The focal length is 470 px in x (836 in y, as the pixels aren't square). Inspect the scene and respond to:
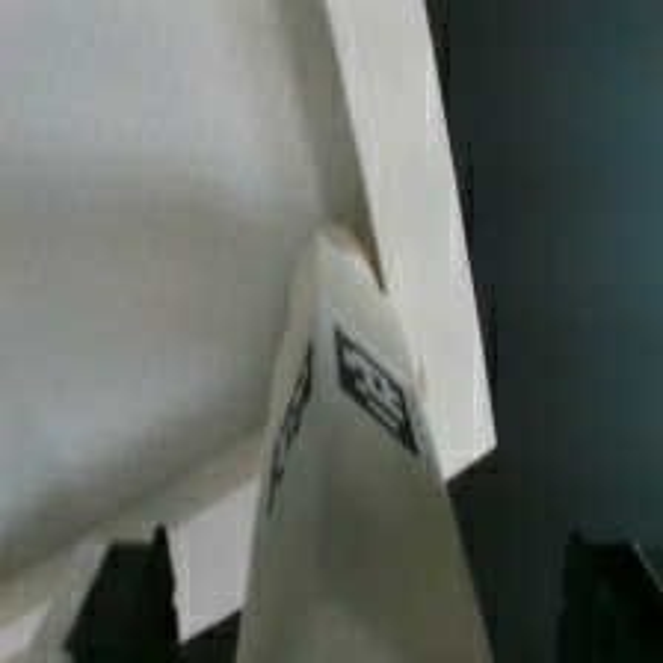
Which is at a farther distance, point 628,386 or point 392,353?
point 628,386

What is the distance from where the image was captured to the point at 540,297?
0.629 ft

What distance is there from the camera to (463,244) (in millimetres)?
157

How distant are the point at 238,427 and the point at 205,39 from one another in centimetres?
8.5

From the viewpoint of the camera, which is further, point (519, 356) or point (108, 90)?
point (519, 356)

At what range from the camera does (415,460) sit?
100mm

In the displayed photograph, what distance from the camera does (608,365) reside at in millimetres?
199

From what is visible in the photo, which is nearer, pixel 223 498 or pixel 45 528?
pixel 223 498

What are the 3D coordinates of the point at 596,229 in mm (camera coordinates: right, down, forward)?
(104, -22, 188)

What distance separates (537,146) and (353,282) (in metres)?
0.086

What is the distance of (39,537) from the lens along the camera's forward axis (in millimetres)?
197

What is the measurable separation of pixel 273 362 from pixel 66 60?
3.75 inches

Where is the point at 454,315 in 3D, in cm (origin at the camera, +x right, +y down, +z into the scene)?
(4.1, -0.2, 16.1)

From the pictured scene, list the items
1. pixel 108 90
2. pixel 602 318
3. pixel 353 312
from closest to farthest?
pixel 353 312
pixel 108 90
pixel 602 318

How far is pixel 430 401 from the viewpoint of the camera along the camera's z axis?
0.548 ft

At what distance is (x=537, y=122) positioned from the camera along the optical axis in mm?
179

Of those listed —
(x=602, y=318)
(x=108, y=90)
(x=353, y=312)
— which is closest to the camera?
(x=353, y=312)

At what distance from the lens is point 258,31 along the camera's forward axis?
0.166 m

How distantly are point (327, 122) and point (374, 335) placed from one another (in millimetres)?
63

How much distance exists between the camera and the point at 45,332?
182mm

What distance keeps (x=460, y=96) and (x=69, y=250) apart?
0.492 feet

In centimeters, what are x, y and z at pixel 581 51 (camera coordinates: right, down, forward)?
(9.2, -5.8, 17.5)
